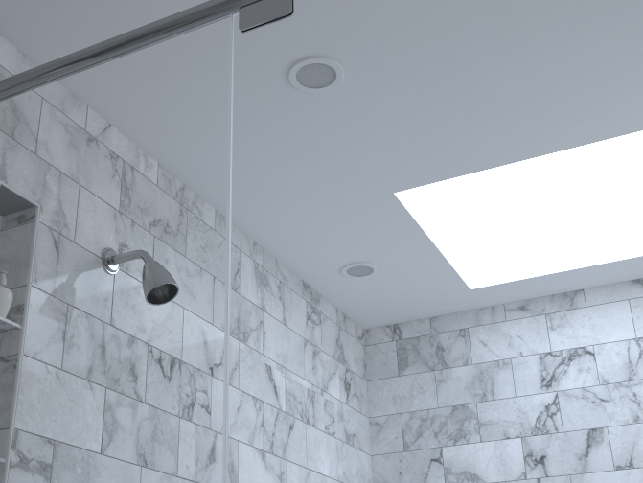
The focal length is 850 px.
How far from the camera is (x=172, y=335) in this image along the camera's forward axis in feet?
17.3

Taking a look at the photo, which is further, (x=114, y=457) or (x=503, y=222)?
(x=503, y=222)

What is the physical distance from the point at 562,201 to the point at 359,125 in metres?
1.62

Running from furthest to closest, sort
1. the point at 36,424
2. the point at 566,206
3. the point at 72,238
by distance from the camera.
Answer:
the point at 566,206, the point at 72,238, the point at 36,424

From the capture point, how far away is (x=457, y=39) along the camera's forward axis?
5.49 m

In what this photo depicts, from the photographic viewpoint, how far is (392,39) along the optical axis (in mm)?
5577

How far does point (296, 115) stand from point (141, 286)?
1.54 meters

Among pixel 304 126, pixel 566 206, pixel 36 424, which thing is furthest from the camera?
pixel 566 206

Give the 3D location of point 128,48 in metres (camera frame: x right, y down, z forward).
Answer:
(-0.34, -0.34, 1.52)

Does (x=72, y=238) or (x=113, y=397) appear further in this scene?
(x=72, y=238)

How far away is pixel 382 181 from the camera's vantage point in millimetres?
5768

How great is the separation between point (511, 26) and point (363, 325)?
2.36 m

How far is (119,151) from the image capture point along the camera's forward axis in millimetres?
5847

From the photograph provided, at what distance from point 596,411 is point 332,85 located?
107 inches

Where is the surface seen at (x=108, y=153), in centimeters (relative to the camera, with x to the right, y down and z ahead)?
(-146, -60, 581)

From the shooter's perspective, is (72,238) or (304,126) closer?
(72,238)

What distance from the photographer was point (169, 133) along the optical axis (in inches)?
232

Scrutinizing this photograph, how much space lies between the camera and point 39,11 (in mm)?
1912

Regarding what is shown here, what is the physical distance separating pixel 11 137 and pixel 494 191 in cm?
402

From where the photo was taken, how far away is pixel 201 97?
19.1 ft

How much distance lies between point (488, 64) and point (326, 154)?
1.19 meters

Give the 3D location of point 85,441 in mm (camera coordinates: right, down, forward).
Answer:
(-1300, 1102, 4613)

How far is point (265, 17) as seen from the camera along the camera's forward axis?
1.40 meters
